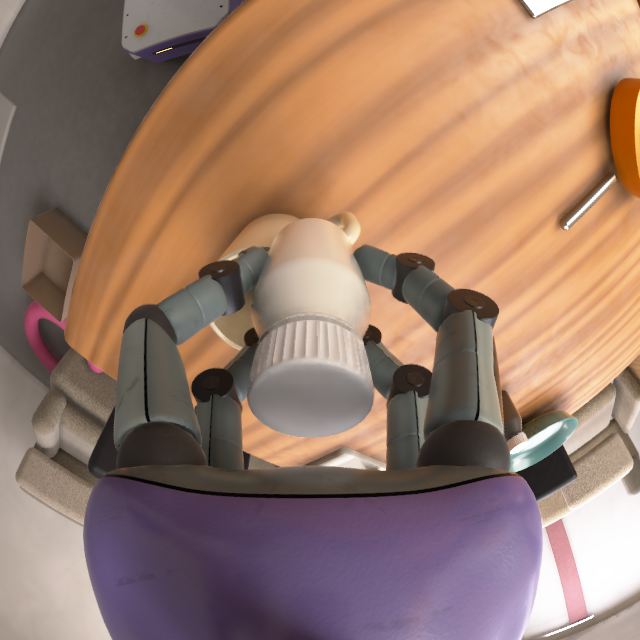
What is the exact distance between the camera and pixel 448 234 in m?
0.239

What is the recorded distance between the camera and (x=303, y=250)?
0.099 metres

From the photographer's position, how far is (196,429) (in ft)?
0.171

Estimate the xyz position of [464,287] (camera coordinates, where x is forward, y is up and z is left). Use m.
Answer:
(0.272, 0.035, -0.154)

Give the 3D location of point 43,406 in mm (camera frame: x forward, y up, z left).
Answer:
(887, -439, 1404)

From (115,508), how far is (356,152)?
0.243 metres

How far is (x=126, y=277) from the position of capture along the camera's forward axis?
0.256m

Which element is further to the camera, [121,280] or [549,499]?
[549,499]

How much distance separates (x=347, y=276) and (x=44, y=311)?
175.6 centimetres

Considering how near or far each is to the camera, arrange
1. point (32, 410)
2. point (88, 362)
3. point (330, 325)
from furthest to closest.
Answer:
1. point (32, 410)
2. point (88, 362)
3. point (330, 325)

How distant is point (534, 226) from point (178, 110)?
358 millimetres

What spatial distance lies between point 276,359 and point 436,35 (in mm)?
271

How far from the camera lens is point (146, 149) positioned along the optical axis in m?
0.183

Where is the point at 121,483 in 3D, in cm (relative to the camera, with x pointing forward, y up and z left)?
(3.0, -2.5, 3.0)

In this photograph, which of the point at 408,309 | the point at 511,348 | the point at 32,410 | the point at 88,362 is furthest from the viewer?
the point at 32,410

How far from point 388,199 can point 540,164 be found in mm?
171

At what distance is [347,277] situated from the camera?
0.305 feet

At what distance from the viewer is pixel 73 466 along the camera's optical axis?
1170 mm

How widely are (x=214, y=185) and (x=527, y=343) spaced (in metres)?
0.427

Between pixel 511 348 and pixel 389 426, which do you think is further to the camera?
pixel 511 348

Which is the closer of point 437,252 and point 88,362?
point 437,252

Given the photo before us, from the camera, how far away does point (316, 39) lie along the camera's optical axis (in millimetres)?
140

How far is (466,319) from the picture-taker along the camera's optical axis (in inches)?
2.75
